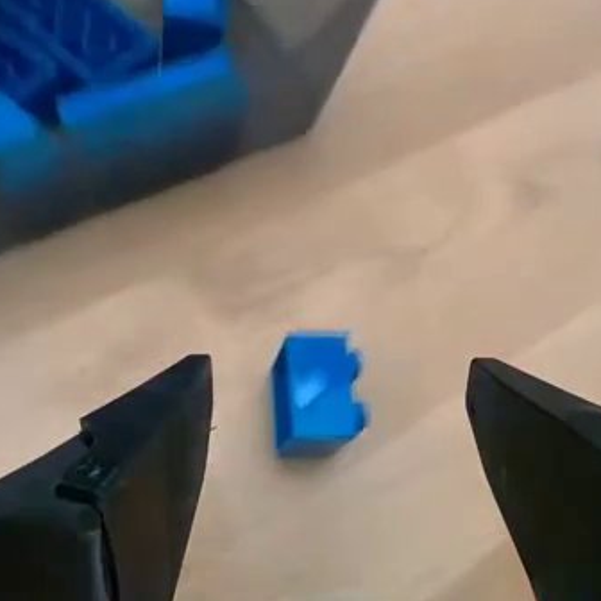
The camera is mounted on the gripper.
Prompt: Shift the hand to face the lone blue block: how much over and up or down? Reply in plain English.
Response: Needs 0.0cm left and 3.3cm down to point at the lone blue block.

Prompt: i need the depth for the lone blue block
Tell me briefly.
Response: Maybe 17.4cm.

